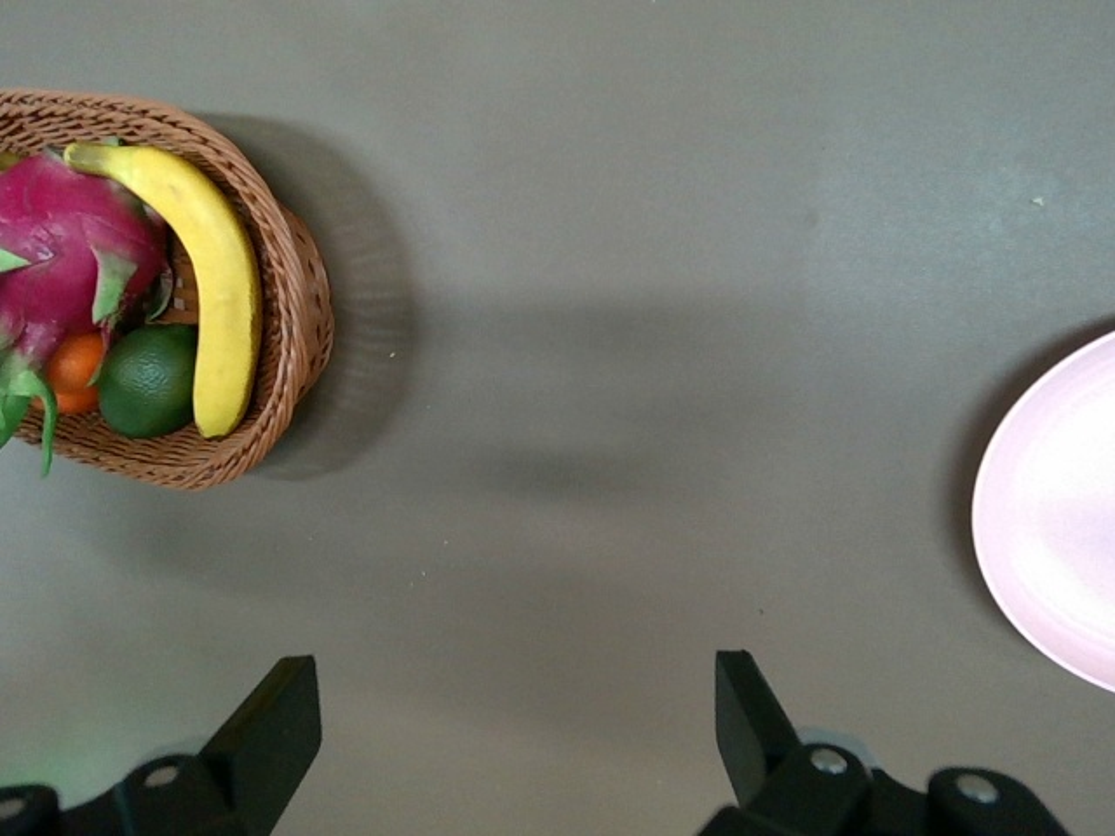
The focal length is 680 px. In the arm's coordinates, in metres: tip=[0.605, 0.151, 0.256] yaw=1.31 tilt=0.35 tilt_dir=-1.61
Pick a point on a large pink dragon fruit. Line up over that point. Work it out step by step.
Large pink dragon fruit: at (82, 248)
Going straight down, the gripper lands at: (684, 441)
Offset right in the image ≈ -0.343 m
Offset up in the image ≈ 0.119 m
Image right, in the arm's axes = (cos(yaw), sin(yaw)) = (cos(1.31), sin(1.31)) = (0.258, 0.966)
Image up, in the arm's axes = (-sin(yaw), cos(yaw)) = (-0.966, 0.258)
Move = offset right · image right + offset up · image up = -0.343 · (0.258, 0.966) + 0.119 · (-0.966, 0.258) = (-0.203, -0.301) m
Goal = tip + move = (0.605, 0.151) + (-0.203, -0.301) = (0.402, -0.150) m
Distance to move = √((-0.203)² + (-0.301)²) = 0.363 m
Lined up to begin with (within 0.02 m)? 0.363 ≥ 0.02, so no
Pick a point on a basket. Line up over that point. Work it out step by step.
Basket: at (183, 460)
Going straight down, the gripper lands at: (684, 441)
Offset right in the image ≈ -0.329 m
Offset up in the image ≈ -0.020 m
Image right, in the arm's axes = (cos(yaw), sin(yaw)) = (cos(1.31), sin(1.31)) = (0.258, 0.966)
Image up, in the arm's axes = (-sin(yaw), cos(yaw)) = (-0.966, 0.258)
Move = offset right · image right + offset up · image up = -0.329 · (0.258, 0.966) + (-0.020) · (-0.966, 0.258) = (-0.066, -0.323) m
Goal = tip + move = (0.605, 0.151) + (-0.066, -0.323) = (0.539, -0.172) m
Distance to move = √((-0.066)² + (-0.323)²) = 0.330 m
Lined up to begin with (within 0.02 m)? 0.330 ≥ 0.02, so no
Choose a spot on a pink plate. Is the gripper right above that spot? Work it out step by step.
Pink plate: at (1042, 505)
Going straight down, the gripper lands at: (684, 441)
Offset right in the image ≈ 0.184 m
Offset up in the image ≈ -0.020 m
Image right, in the arm's axes = (cos(yaw), sin(yaw)) = (cos(1.31), sin(1.31)) = (0.258, 0.966)
Image up, in the arm's axes = (-sin(yaw), cos(yaw)) = (-0.966, 0.258)
Move = offset right · image right + offset up · image up = 0.184 · (0.258, 0.966) + (-0.020) · (-0.966, 0.258) = (0.067, 0.173) m
Goal = tip + move = (0.605, 0.151) + (0.067, 0.173) = (0.672, 0.324) m
Distance to move = √(0.067² + 0.173²) = 0.186 m
Lined up (within 0.02 m)? 0.186 ≥ 0.02, so no
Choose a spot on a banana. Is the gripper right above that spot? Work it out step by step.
Banana: at (157, 175)
Going straight down, the gripper lands at: (684, 441)
Offset right in the image ≈ -0.299 m
Offset up in the image ≈ 0.160 m
Image right, in the arm's axes = (cos(yaw), sin(yaw)) = (cos(1.31), sin(1.31)) = (0.258, 0.966)
Image up, in the arm's axes = (-sin(yaw), cos(yaw)) = (-0.966, 0.258)
Move = offset right · image right + offset up · image up = -0.299 · (0.258, 0.966) + 0.160 · (-0.966, 0.258) = (-0.232, -0.248) m
Goal = tip + move = (0.605, 0.151) + (-0.232, -0.248) = (0.373, -0.097) m
Distance to move = √((-0.232)² + (-0.248)²) = 0.340 m
Lined up (within 0.02 m)? 0.340 ≥ 0.02, so no
